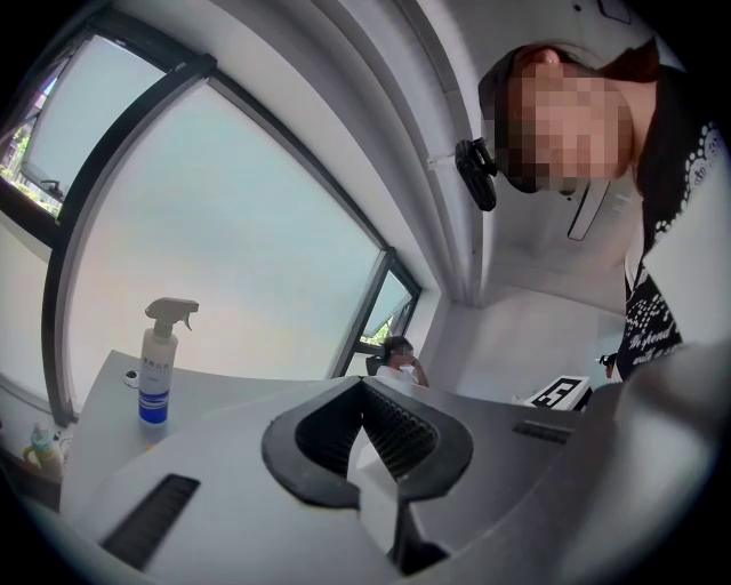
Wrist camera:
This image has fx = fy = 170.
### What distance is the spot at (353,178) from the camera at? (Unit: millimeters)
832

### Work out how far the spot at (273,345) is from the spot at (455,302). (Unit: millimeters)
2629

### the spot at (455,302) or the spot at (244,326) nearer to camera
spot at (244,326)

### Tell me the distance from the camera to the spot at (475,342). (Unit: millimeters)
2246

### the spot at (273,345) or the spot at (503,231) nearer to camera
spot at (273,345)

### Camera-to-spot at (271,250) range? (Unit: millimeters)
790

